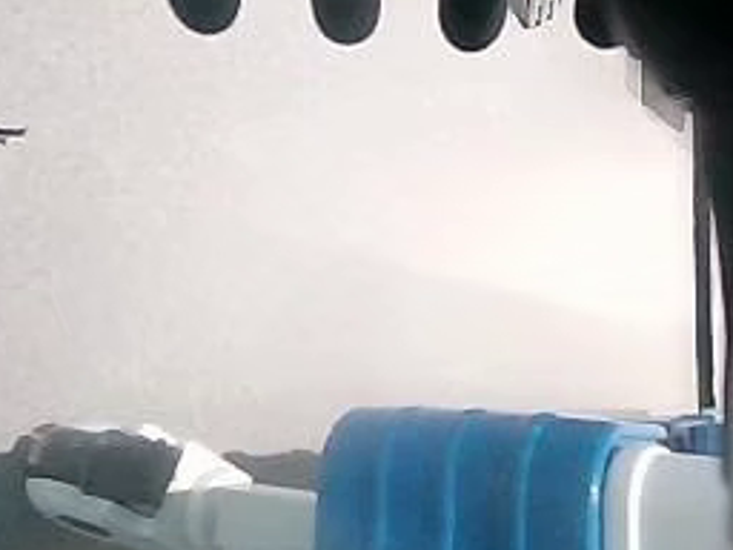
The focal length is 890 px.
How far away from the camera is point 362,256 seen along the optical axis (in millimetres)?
907

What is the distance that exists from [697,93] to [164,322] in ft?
2.252

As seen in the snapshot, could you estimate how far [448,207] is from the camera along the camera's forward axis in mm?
1017

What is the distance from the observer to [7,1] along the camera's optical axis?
0.655 m

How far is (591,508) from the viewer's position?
0.281 metres

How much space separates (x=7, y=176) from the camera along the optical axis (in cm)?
64.5

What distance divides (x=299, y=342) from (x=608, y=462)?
565 millimetres

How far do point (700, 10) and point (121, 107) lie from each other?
2.262ft

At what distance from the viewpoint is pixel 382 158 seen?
93.9cm

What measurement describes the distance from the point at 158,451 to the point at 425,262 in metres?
0.462

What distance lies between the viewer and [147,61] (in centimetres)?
73.6

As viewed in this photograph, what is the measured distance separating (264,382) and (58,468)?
0.228 m

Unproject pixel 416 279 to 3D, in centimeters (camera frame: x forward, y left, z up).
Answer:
(96.9, -5.4, -0.5)

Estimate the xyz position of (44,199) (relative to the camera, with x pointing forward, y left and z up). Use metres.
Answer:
(0.662, 0.226, 0.052)

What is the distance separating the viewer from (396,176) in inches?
37.55

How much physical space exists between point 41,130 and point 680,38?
0.653 metres

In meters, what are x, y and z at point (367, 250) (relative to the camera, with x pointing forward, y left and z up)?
(0.915, -0.002, 0.024)

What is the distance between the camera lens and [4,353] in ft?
2.078
